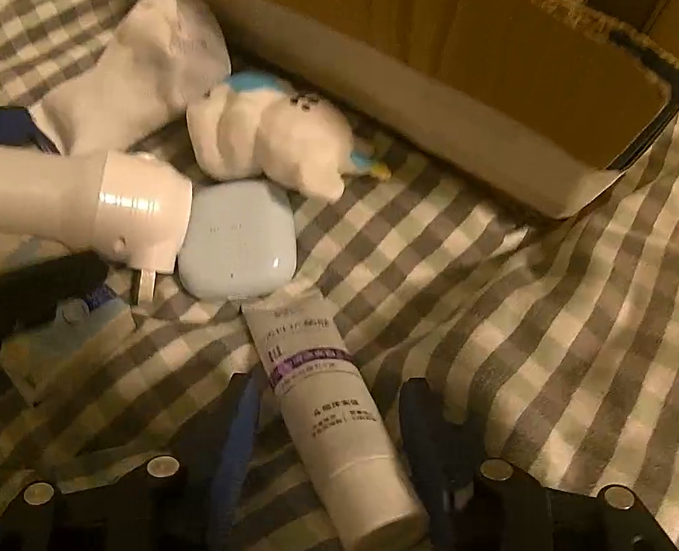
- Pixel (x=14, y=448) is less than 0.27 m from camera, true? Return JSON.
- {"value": true}
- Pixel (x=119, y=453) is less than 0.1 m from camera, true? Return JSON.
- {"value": false}
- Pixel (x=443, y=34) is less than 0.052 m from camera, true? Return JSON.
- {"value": false}
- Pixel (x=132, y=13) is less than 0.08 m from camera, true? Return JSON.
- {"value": false}
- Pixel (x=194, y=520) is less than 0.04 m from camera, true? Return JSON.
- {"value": false}
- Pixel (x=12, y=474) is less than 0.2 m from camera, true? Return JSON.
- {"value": true}
